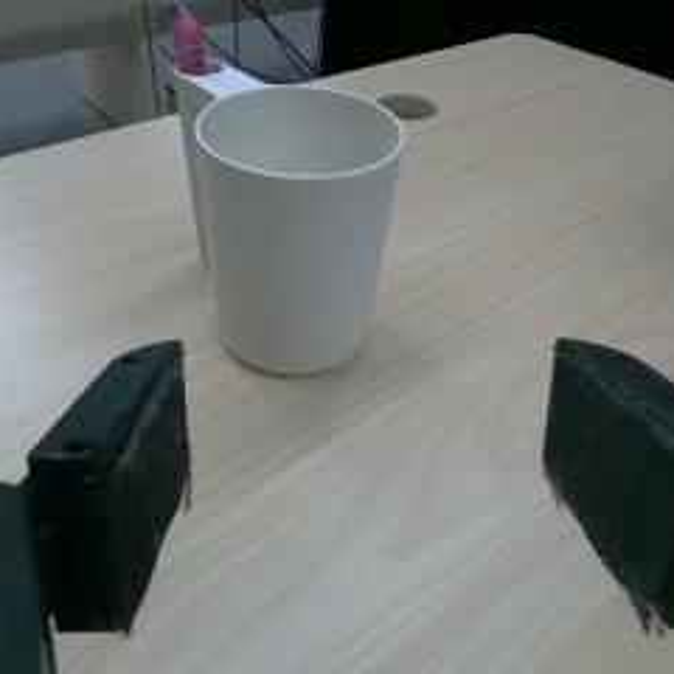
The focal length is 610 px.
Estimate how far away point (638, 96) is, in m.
0.516
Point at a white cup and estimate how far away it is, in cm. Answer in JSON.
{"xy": [296, 158], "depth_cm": 25.9}
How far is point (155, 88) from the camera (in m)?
1.600
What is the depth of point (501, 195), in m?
0.383
